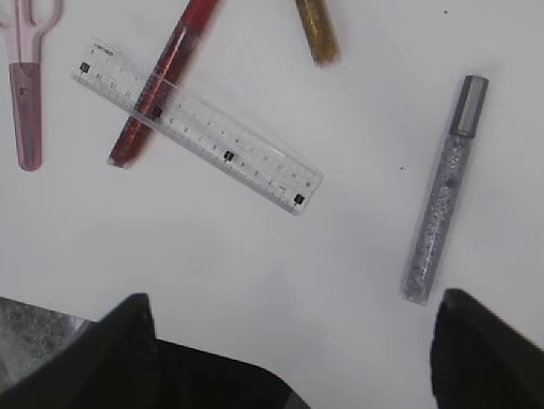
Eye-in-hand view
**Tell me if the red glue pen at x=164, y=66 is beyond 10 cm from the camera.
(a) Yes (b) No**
a

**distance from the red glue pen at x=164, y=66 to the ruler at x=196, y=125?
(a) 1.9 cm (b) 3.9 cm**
b

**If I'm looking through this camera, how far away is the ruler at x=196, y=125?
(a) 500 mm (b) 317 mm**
b

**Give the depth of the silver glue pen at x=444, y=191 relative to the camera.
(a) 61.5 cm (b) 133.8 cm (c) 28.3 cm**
c

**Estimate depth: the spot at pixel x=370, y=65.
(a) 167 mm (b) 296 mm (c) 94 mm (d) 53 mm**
b

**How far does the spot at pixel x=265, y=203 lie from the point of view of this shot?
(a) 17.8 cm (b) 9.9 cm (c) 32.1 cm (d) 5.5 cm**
c

